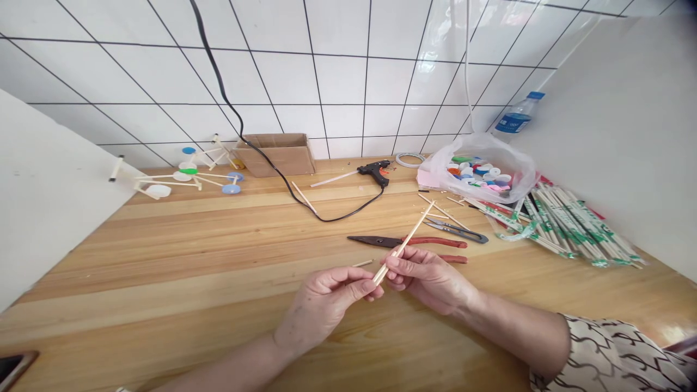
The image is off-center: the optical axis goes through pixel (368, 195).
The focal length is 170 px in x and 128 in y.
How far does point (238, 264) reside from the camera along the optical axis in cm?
26.7

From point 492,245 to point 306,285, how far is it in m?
0.324

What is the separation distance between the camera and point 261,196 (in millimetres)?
382

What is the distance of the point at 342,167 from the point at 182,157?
404mm

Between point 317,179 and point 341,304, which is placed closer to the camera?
point 341,304

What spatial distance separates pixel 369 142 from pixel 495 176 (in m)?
0.361

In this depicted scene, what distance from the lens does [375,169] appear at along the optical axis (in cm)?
44.1

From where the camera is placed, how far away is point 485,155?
1.701 feet

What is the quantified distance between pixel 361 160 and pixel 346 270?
406mm

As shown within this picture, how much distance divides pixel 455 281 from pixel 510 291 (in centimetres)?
15.6

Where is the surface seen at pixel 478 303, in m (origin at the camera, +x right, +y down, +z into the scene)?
(0.116, 0.151, 0.180)

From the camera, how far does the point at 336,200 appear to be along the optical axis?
38.2 centimetres

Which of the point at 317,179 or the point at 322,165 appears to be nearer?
the point at 317,179

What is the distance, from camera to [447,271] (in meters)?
0.191

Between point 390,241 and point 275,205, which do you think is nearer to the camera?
point 390,241

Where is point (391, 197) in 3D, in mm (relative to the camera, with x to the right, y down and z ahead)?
(54, 6, 395)

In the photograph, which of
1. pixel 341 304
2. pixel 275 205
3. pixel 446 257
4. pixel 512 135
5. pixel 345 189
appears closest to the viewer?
pixel 341 304

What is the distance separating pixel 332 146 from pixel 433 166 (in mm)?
277

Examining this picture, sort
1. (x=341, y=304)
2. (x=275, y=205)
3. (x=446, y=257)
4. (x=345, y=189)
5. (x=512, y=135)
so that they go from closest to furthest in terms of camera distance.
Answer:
(x=341, y=304) → (x=446, y=257) → (x=275, y=205) → (x=345, y=189) → (x=512, y=135)

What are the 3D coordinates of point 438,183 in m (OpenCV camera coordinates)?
(0.160, -0.038, 0.388)

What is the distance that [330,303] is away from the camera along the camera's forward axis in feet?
0.555

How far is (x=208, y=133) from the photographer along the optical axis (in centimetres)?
39.7

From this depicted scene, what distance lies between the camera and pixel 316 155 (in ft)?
1.606
